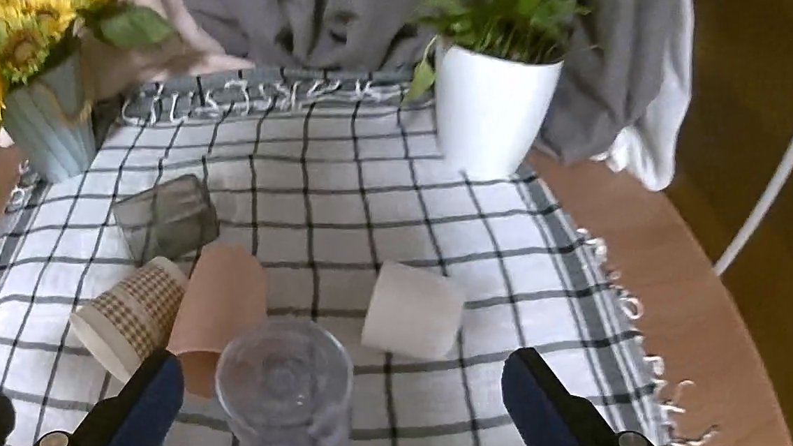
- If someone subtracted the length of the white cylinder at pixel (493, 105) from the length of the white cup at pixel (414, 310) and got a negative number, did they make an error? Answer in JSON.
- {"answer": "no"}
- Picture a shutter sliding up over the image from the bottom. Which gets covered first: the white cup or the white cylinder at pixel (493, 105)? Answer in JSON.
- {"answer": "the white cup"}
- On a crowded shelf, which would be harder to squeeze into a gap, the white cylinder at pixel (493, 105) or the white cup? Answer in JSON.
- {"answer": "the white cylinder"}
